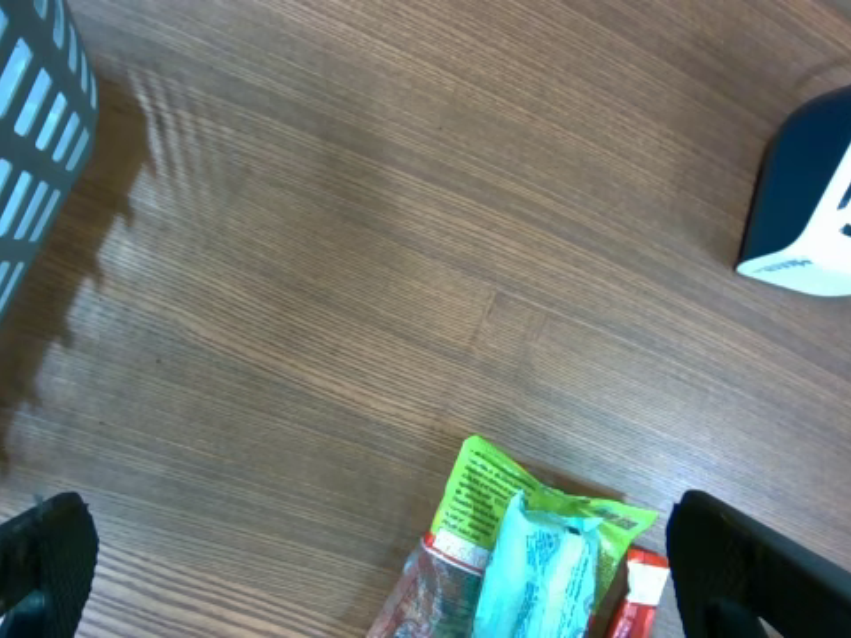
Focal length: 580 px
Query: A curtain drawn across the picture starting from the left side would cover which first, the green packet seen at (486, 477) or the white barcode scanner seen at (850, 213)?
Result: the green packet
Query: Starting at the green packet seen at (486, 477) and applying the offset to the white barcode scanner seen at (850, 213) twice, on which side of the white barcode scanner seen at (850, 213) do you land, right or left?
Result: right
